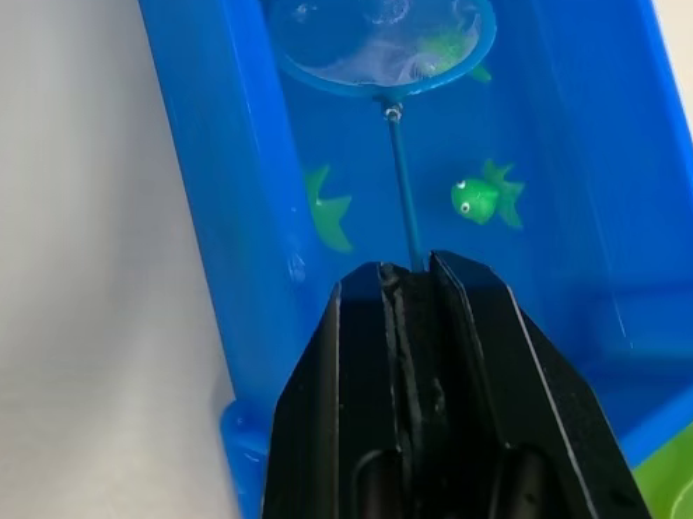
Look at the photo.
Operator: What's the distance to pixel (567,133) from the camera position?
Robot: 231mm
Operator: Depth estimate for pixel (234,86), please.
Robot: 115mm
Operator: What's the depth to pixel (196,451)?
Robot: 168mm
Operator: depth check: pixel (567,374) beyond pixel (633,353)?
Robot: no
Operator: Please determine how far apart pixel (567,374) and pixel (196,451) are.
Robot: 134mm
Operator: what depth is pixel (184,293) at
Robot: 172mm
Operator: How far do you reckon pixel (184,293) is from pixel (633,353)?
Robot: 184mm
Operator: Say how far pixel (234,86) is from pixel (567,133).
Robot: 168mm
